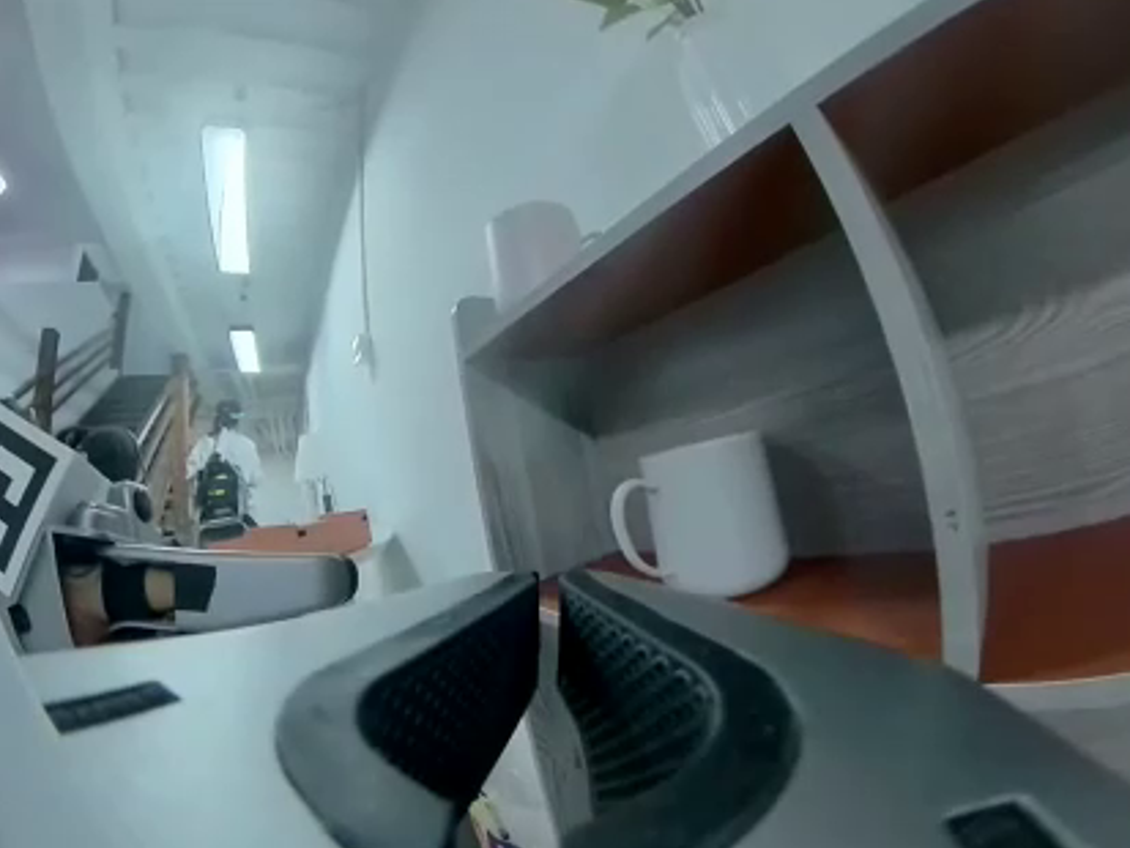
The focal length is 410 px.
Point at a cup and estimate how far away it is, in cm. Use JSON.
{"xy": [532, 242], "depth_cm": 32.1}
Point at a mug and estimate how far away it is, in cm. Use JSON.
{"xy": [712, 499], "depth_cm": 22.3}
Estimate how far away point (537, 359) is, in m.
0.407
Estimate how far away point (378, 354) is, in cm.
125.0
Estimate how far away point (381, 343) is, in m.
1.230
